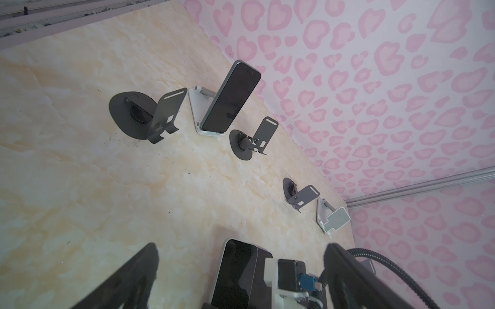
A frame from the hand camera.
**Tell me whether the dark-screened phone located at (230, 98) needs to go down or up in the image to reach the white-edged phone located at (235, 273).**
Down.

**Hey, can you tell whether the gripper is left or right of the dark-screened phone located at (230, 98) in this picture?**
Right.

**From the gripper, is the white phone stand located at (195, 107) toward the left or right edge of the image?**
Left.

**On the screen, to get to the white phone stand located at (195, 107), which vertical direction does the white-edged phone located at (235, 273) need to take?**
Up.

